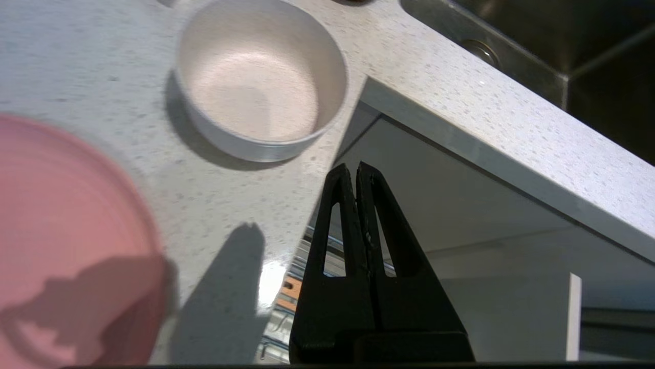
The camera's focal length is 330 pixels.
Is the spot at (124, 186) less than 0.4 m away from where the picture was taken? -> Yes
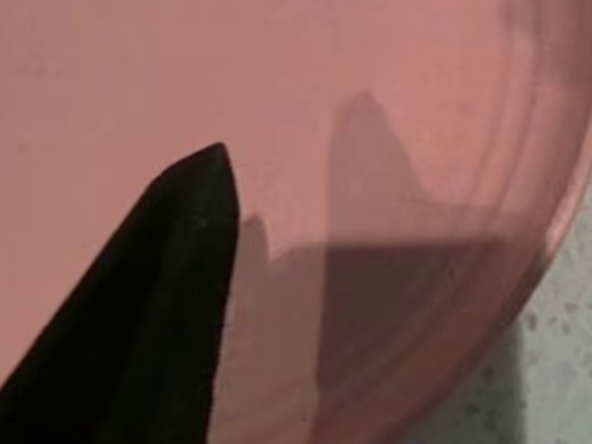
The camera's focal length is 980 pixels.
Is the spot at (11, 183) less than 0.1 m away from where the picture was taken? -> No
